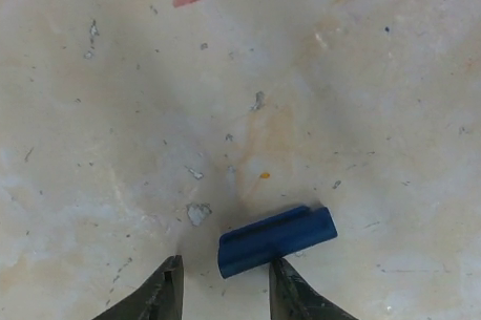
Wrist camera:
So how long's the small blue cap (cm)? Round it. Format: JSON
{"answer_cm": 4}

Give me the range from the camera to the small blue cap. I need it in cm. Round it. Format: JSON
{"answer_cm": 14}

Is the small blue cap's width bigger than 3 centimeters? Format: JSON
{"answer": false}

